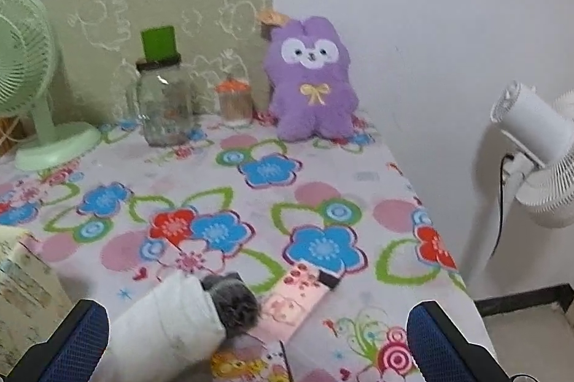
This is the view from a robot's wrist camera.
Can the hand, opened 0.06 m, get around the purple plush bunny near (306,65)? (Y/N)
N.
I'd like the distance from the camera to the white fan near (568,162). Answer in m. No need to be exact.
About 0.49 m.
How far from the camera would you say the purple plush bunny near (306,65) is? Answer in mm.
About 549 mm.
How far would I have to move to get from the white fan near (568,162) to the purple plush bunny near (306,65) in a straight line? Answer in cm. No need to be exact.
About 49 cm.
